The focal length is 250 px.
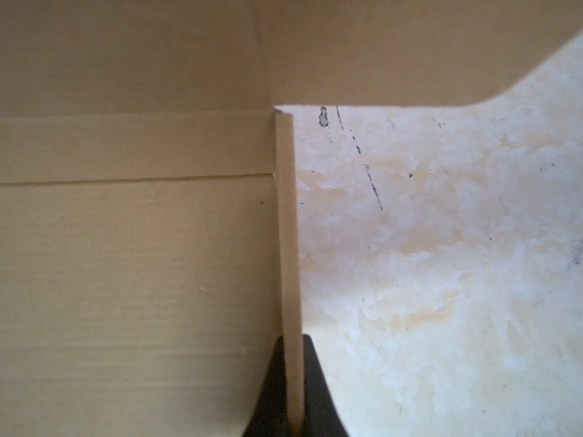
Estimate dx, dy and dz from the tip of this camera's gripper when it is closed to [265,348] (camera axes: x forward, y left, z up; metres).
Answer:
(0.010, 0.010, -0.003)

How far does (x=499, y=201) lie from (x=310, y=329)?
190 mm

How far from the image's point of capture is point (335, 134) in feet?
0.772

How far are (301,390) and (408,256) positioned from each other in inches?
6.56

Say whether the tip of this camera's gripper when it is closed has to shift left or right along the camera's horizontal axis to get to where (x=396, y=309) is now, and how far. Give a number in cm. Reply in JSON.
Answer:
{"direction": "right", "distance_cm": 8.5}

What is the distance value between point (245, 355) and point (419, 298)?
152mm

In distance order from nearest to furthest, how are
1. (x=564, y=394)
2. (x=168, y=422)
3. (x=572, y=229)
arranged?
(x=168, y=422) < (x=564, y=394) < (x=572, y=229)

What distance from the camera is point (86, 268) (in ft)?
0.371

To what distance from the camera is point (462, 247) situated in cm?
20.4

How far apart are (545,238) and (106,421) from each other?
0.309 metres

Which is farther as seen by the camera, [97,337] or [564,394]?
[564,394]

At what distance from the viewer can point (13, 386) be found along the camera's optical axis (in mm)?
108

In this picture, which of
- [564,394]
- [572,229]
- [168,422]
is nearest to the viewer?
[168,422]

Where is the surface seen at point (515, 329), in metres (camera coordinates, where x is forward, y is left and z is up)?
(0.188, -0.169, -0.078)

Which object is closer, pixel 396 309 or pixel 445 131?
pixel 396 309

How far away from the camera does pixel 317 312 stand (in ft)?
0.655

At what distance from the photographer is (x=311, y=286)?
20.4 cm

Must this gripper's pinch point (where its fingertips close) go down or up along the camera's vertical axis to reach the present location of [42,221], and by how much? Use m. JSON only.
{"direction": "up", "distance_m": 0.047}

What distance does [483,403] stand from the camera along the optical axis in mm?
179

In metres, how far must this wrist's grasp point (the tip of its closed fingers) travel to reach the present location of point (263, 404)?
0.030

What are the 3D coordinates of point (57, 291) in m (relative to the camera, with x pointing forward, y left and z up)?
(0.112, 0.108, -0.031)

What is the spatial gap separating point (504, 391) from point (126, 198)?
271 millimetres

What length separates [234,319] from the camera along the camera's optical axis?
10.8 cm

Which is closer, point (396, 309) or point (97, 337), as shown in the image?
point (97, 337)

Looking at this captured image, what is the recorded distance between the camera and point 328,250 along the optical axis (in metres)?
0.211

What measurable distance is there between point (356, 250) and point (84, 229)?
7.13 inches

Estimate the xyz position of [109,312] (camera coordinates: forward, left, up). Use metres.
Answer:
(0.110, 0.082, -0.039)
